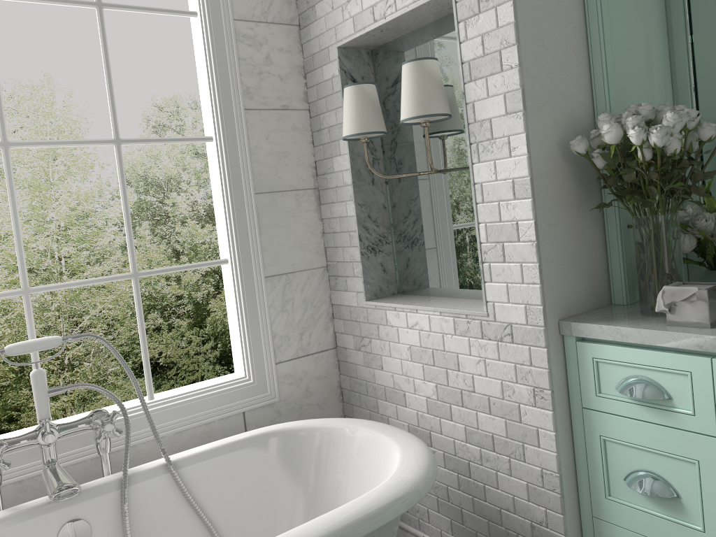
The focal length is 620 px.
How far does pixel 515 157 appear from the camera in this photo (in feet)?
6.34

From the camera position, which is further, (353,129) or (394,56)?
(394,56)

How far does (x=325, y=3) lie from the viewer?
265cm

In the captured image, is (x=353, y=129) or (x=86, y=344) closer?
(x=353, y=129)

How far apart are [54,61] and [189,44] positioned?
63.9 inches

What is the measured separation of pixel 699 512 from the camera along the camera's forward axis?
1.68 metres

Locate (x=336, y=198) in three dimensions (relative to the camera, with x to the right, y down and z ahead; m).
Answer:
(-0.10, -0.20, 2.76)

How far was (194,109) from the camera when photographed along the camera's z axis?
7.83m

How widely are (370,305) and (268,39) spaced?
125 centimetres

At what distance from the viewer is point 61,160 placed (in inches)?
273

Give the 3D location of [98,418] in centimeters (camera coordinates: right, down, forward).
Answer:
(-85, 58, 204)

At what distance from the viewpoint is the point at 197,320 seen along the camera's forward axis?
780 centimetres

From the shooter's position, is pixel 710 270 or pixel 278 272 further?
pixel 278 272

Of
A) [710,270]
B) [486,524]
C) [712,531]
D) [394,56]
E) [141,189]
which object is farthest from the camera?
[141,189]

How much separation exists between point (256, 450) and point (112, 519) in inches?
21.0

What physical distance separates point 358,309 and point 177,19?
629 centimetres

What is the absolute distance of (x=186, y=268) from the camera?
99.7 inches

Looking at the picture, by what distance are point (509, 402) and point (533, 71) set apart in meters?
1.08

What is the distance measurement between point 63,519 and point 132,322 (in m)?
5.65

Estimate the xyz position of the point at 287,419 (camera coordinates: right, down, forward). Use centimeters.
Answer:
(-31, 79, 276)

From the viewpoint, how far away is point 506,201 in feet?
6.52

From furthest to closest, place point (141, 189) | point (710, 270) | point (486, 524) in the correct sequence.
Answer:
point (141, 189) > point (486, 524) > point (710, 270)

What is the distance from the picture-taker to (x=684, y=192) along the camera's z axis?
1859 mm
